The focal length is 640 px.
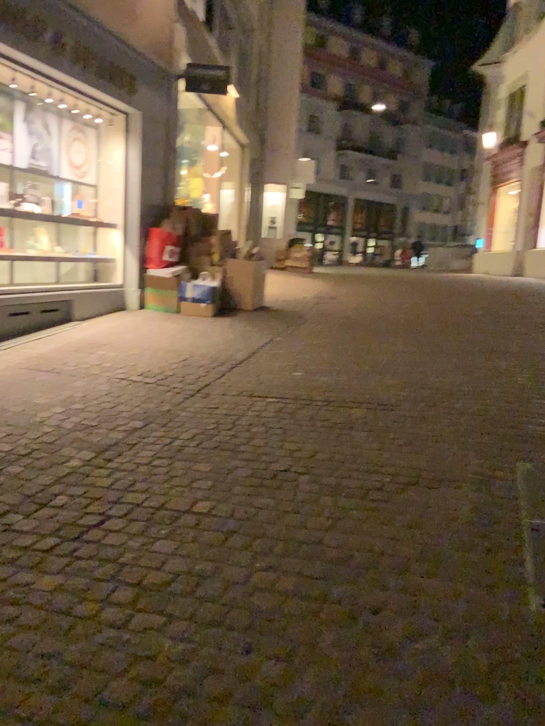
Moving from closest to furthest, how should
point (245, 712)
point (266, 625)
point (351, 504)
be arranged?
point (245, 712)
point (266, 625)
point (351, 504)

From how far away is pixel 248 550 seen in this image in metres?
2.44

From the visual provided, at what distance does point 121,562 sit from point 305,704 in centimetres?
97

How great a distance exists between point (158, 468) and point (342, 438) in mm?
1034

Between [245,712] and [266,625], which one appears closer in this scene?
[245,712]

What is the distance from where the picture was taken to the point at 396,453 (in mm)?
3348

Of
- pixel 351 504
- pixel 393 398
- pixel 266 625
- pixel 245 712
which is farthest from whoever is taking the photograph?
pixel 393 398

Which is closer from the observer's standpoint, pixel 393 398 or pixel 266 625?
pixel 266 625

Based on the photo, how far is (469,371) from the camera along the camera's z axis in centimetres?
489

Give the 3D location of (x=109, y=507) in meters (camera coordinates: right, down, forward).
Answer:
(-0.71, 0.63, 2.82)

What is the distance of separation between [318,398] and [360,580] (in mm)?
2130

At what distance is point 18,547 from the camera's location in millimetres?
2516

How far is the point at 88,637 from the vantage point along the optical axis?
1.97 m

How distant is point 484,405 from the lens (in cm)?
409

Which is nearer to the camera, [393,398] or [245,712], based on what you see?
[245,712]

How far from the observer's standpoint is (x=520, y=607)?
2057mm

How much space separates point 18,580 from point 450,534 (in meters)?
1.61

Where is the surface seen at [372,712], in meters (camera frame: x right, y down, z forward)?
(0.25, 0.89, 1.65)

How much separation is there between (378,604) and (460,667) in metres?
0.35

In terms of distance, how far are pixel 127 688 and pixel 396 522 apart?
1.27 meters

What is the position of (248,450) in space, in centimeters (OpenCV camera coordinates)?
(-13, 47, 344)

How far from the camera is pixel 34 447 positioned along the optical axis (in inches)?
136

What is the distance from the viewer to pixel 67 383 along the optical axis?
4522 mm
